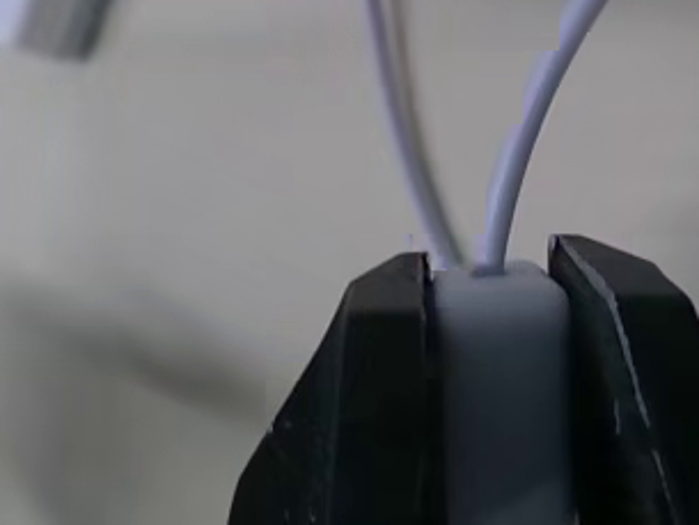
A string stretched from pixel <51, 503> to pixel <83, 512> would measure 24 millimetres.
In camera coordinates, pixel <51, 503> has a depth of 311 millimetres.
In terms of distance to the camera, between pixel <608, 390> and pixel <92, 342> the larger belongs to pixel <92, 342>.
